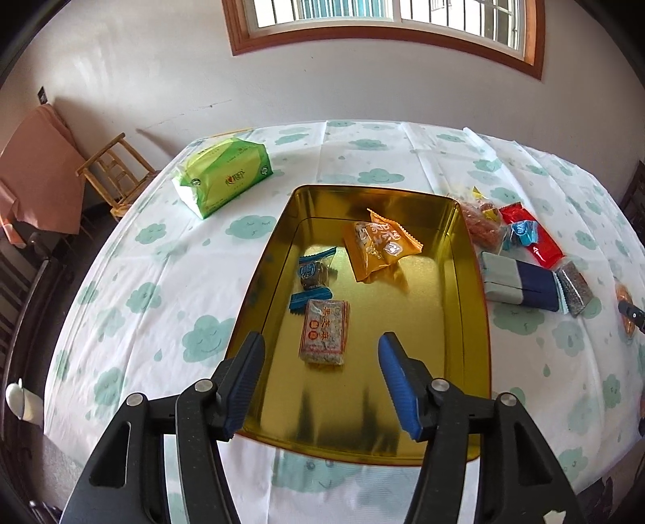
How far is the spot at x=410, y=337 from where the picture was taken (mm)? around 197 millimetres
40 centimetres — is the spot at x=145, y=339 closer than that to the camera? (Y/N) Y
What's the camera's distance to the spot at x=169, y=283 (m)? around 0.26 metres
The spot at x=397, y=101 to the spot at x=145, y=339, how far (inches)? around 49 inches
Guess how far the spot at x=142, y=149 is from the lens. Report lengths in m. around 1.17 metres
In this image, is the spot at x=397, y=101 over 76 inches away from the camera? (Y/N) N
